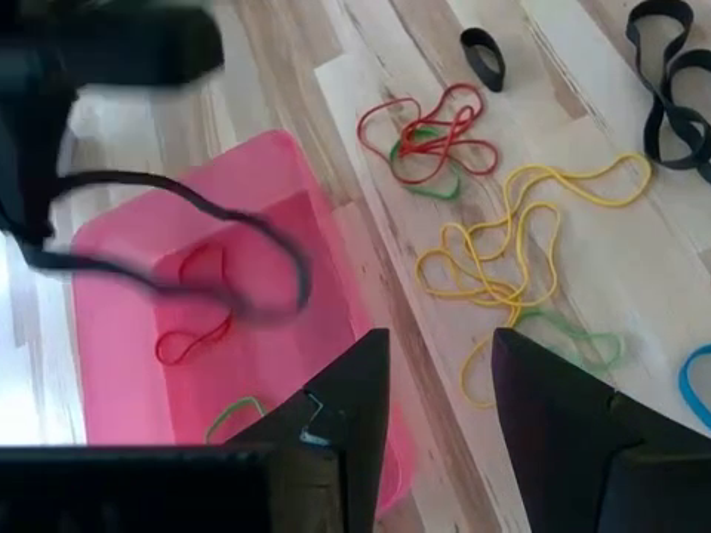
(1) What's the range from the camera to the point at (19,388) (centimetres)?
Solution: 43.8 cm
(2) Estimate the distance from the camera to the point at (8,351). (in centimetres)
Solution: 45.7 cm
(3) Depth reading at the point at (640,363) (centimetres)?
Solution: 27.6 cm
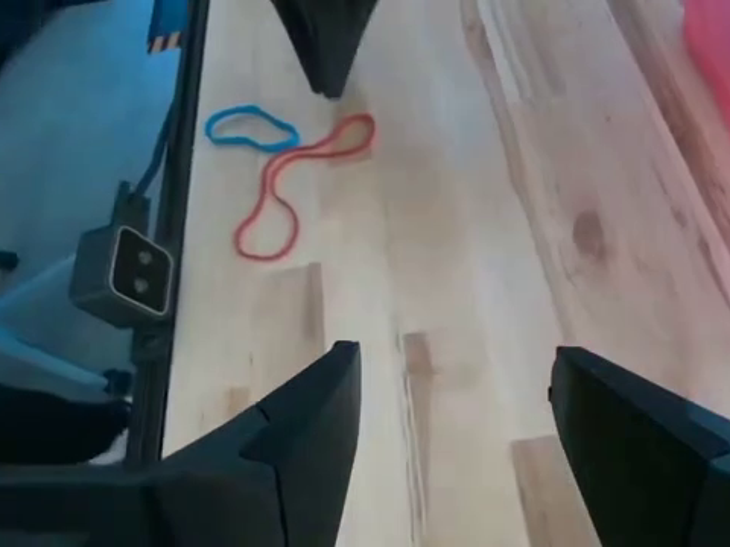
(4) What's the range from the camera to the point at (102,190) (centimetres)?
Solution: 168.8 cm
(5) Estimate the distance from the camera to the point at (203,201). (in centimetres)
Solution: 34.6 cm
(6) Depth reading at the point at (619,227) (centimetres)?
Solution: 25.6 cm
